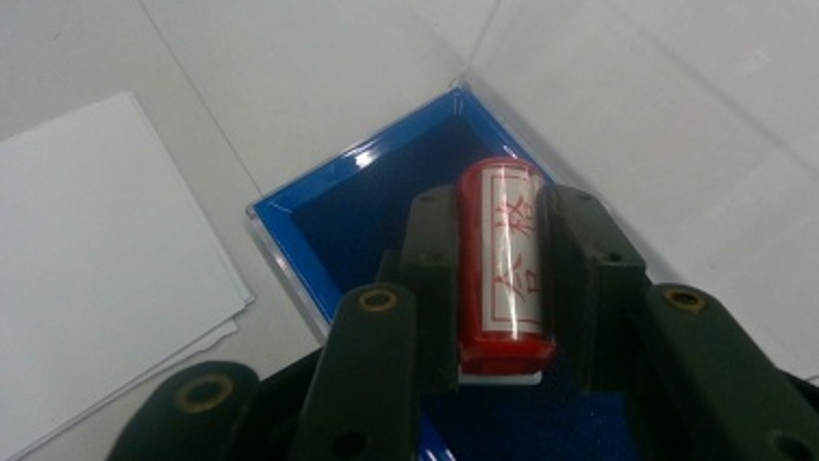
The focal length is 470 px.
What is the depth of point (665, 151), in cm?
18.5
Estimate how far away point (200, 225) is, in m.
0.16
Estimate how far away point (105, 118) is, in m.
0.17
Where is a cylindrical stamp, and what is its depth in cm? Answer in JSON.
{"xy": [507, 346], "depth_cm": 8.4}
